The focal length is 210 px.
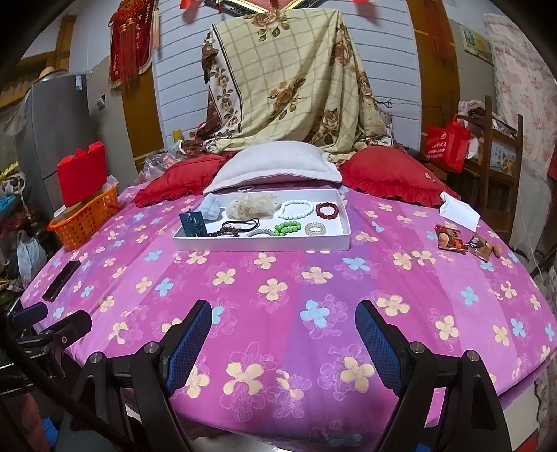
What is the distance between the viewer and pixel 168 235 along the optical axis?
1.516 feet

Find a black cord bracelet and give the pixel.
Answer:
(240, 224)

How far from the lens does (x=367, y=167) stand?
22.58 inches

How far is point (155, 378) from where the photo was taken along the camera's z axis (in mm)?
54

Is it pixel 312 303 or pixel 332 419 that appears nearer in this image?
pixel 332 419

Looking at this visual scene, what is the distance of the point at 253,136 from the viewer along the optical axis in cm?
103.2

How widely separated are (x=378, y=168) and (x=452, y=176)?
2.419 ft

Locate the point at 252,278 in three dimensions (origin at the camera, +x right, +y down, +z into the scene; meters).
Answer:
(-0.042, 0.047, 0.323)

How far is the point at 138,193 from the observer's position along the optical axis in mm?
743

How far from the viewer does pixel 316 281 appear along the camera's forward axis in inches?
11.97

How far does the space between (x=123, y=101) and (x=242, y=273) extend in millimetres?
1747

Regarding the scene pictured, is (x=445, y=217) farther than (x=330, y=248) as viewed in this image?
Yes

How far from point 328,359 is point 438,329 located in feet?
0.488

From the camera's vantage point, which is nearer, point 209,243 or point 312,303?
point 312,303

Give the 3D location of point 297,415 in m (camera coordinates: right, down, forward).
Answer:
(0.016, 0.159, 0.157)

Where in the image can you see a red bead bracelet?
(327,210)

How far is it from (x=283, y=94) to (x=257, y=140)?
293 millimetres

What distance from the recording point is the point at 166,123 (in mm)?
1161

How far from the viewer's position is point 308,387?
0.181 metres

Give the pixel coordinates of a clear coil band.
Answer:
[315,228]

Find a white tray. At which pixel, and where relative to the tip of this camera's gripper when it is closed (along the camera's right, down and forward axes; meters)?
(261,243), offset (-0.034, -0.042, 0.238)

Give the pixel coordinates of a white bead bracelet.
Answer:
(297, 209)

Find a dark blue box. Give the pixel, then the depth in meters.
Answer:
(193, 224), 0.397 meters
